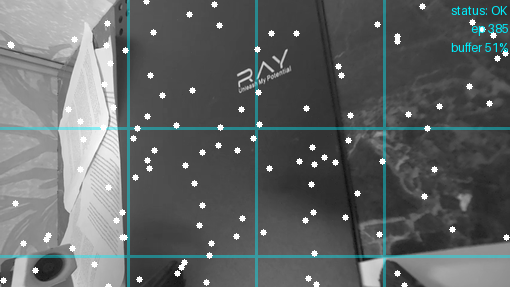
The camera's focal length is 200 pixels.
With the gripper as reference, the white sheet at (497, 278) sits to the right.
